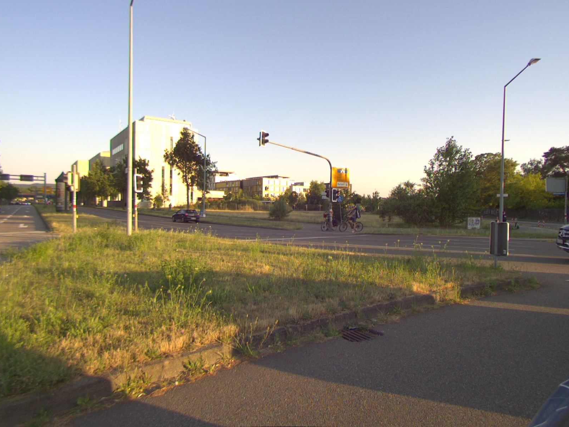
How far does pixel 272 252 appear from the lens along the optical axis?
9861mm

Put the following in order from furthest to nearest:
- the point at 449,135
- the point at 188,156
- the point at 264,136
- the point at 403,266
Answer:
the point at 188,156
the point at 449,135
the point at 264,136
the point at 403,266

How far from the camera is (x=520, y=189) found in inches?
2616

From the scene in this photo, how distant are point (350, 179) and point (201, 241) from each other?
17.0 m

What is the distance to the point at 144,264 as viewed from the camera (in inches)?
300

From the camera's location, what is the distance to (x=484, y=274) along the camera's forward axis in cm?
730

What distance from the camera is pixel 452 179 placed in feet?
97.0

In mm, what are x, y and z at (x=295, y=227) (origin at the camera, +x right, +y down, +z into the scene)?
(875, 1099, 28228)

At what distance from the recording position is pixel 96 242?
11184mm

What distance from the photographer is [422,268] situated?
24.3 ft

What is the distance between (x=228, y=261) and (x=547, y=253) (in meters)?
11.7

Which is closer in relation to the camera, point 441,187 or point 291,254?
point 291,254

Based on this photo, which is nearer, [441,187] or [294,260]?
[294,260]

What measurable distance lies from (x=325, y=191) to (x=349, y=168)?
8.30ft

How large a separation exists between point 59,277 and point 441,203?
30.1 metres

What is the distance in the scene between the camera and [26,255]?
7.91 meters

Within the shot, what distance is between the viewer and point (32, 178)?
73.1 m

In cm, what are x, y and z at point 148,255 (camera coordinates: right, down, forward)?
(-335, 100, 877)

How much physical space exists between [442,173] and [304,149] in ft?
44.1

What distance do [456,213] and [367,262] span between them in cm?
2621

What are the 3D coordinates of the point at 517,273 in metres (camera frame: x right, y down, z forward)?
(4.96, 1.22, 7.47)

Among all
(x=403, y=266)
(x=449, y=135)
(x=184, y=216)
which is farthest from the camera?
(x=184, y=216)

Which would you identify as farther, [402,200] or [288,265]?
[402,200]
